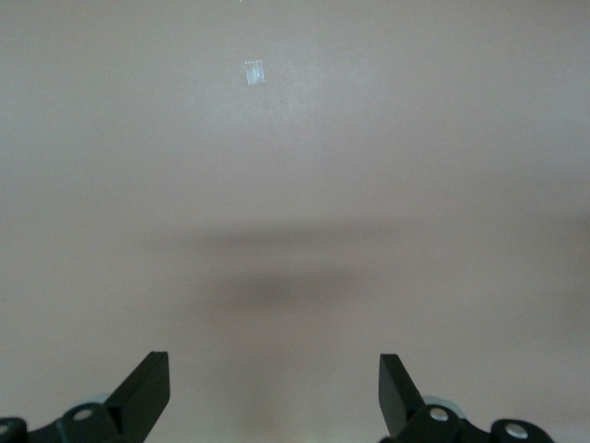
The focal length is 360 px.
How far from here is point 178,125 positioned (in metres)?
0.510

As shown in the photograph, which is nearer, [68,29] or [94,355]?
[68,29]

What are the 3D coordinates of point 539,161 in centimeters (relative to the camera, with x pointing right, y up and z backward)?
(36.6, 9.7, -53.5)

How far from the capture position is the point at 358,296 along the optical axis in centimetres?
58.0

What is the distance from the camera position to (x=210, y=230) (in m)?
0.548

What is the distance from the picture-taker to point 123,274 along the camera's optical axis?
1.841 feet

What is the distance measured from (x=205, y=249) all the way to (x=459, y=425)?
49.4 cm

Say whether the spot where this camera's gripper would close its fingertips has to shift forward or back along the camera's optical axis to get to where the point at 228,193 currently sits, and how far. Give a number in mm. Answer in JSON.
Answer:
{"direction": "forward", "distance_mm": 371}

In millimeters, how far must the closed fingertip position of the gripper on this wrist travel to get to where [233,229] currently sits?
398

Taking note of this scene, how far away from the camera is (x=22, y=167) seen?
0.518 m

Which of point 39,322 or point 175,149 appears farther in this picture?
point 39,322

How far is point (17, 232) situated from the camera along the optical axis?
1.774 feet

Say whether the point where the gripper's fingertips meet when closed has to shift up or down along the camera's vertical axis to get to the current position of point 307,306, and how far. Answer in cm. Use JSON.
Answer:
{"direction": "down", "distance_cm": 7.0}

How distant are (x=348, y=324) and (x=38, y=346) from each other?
0.516 metres

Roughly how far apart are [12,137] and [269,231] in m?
0.392

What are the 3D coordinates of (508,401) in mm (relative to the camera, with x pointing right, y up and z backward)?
(378, -315, -636)

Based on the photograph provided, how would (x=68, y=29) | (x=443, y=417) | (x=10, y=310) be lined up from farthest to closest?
(x=10, y=310)
(x=68, y=29)
(x=443, y=417)

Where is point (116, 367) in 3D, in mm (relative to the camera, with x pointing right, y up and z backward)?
(-307, -241, -600)

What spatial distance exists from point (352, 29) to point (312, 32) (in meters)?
0.054

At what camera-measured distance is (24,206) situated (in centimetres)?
53.2

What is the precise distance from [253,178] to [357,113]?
178 mm

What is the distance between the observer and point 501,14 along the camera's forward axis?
1.594ft

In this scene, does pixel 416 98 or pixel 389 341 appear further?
pixel 389 341

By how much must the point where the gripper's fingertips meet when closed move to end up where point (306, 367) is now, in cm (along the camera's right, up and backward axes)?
(2.5, -18.1, -44.6)

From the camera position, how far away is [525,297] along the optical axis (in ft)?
1.931

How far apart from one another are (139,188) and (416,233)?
0.426 metres

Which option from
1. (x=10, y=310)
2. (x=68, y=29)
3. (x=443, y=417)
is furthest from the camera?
(x=10, y=310)
